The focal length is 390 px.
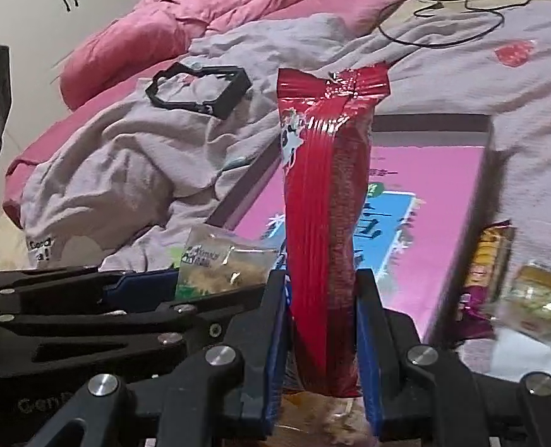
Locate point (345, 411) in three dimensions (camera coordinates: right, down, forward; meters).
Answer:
(0.032, 0.095, 0.176)

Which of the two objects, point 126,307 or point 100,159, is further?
point 100,159

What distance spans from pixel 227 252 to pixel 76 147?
0.420 metres

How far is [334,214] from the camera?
4.03 inches

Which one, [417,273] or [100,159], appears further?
[100,159]

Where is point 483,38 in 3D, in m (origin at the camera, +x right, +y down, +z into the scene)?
(0.292, -0.260, 0.447)

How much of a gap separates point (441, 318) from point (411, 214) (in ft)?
0.357

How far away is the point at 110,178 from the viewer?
1.518ft

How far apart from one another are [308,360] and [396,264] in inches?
6.72

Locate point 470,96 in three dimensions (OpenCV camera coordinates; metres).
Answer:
(0.194, -0.125, 0.338)

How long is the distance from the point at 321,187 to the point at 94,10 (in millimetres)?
2632

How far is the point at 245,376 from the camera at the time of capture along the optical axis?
0.080 meters

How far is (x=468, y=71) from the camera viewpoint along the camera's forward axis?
0.399 meters

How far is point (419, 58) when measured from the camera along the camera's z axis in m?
0.473

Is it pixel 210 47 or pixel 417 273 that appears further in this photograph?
pixel 210 47

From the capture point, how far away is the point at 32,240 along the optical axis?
1.428 feet

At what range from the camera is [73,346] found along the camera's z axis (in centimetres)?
9.0

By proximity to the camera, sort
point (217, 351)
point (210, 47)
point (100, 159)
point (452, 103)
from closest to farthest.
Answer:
point (217, 351)
point (452, 103)
point (100, 159)
point (210, 47)

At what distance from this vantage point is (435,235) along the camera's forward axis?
0.860 feet

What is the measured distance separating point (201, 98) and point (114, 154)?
14.8 centimetres

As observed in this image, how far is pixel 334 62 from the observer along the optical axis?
565mm

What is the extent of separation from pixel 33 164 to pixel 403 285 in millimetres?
526

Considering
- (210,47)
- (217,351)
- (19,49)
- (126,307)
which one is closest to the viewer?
(217,351)
